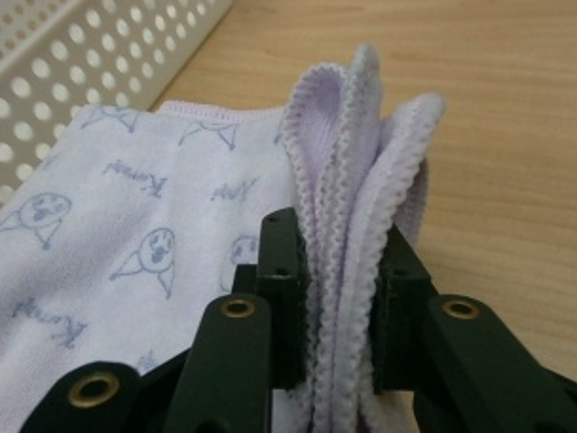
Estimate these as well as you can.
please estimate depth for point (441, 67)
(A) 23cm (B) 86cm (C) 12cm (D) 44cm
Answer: A
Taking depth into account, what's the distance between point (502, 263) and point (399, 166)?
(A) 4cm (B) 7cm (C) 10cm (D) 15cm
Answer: C
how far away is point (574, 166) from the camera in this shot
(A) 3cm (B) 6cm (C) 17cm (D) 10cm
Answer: C
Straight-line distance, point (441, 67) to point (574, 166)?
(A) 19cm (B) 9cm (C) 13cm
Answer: B
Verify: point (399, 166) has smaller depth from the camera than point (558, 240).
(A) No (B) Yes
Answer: B
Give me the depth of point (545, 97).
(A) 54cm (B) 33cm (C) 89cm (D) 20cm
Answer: D
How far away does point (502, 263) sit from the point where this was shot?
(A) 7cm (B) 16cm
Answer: B
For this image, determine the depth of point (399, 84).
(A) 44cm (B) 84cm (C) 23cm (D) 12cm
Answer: C
